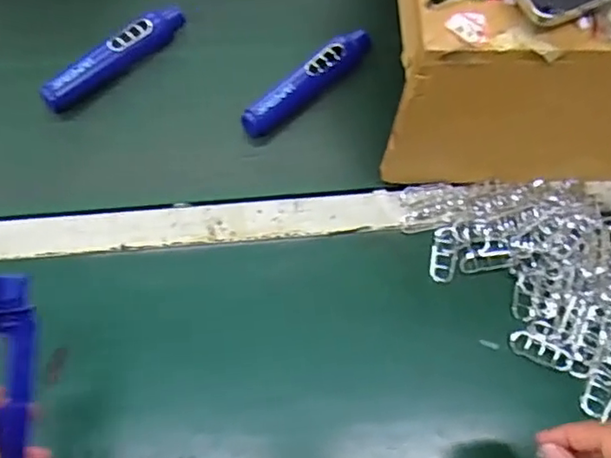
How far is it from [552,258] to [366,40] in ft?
1.013

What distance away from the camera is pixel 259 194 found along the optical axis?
84.6 cm

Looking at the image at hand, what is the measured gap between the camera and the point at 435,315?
568mm

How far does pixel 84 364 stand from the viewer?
528mm

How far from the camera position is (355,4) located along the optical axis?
2.462 feet

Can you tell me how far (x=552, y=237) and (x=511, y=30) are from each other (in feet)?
0.743

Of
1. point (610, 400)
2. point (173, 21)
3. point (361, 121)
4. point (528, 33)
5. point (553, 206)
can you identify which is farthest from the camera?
point (361, 121)

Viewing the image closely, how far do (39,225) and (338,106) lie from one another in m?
0.380

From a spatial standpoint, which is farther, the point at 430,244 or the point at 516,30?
the point at 430,244

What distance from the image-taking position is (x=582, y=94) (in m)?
0.497

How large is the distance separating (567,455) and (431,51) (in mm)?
282

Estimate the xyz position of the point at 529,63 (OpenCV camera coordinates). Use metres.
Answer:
(0.161, -0.118, 0.435)

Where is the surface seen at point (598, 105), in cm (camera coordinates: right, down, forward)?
(25.4, -10.7, 52.7)

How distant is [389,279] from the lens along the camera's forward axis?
1.891ft

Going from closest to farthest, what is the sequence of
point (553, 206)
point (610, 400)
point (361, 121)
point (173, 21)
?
point (610, 400) → point (553, 206) → point (173, 21) → point (361, 121)

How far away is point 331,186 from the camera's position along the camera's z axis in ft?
2.745

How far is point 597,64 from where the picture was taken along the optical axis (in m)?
0.441

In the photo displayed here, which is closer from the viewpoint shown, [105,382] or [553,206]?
[105,382]

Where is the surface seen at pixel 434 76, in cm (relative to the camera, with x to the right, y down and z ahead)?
(9.4, -11.2, 44.5)

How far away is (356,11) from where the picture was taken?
29.60 inches

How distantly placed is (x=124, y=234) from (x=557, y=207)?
0.416 m

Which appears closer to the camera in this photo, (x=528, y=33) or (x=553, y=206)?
(x=528, y=33)

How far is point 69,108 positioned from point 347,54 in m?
0.299
